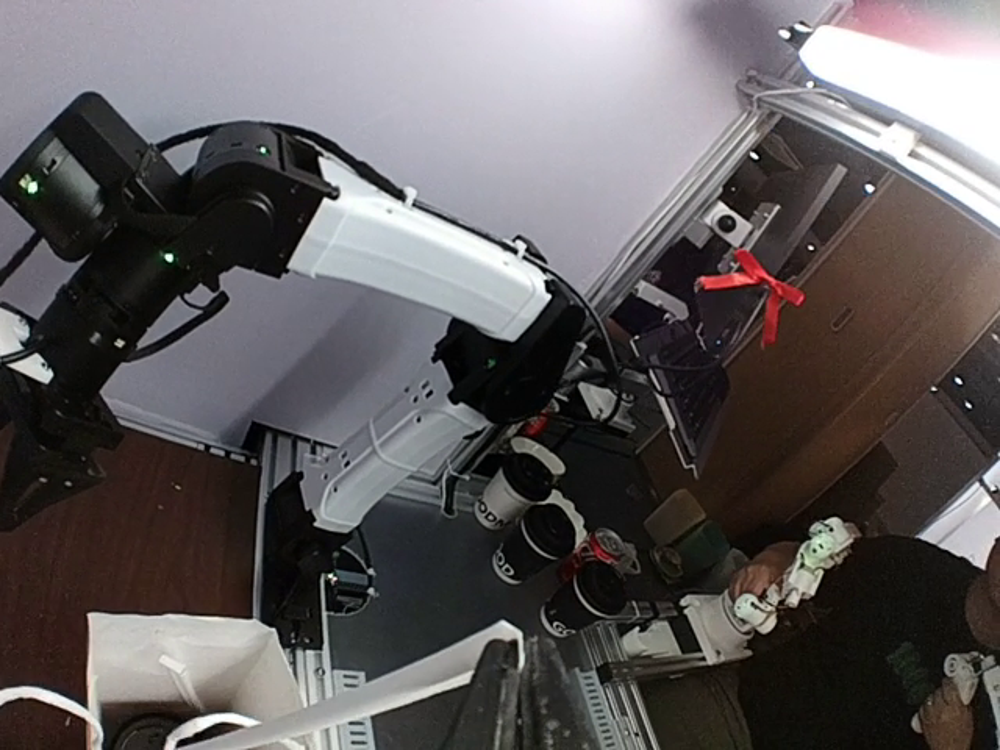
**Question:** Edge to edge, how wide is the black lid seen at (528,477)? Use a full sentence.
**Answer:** Width-wise, the black lid seen at (528,477) comes in at 8.4 cm.

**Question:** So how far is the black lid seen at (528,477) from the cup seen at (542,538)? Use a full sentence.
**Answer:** The black lid seen at (528,477) and the cup seen at (542,538) sit about 10.8 cm from each other.

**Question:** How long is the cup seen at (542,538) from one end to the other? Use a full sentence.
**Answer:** The overall length of the cup seen at (542,538) works out to 13.6 cm.

